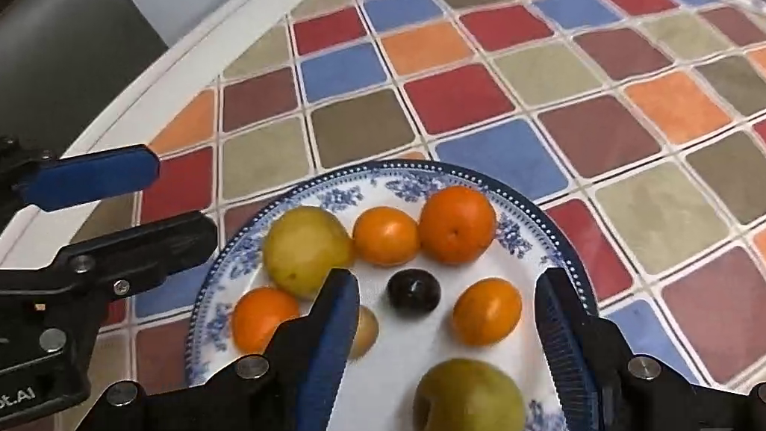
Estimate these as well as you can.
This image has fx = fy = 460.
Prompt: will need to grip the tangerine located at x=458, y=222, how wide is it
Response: 3.8 centimeters.

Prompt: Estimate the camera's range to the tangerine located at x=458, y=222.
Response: 22.8 centimeters.

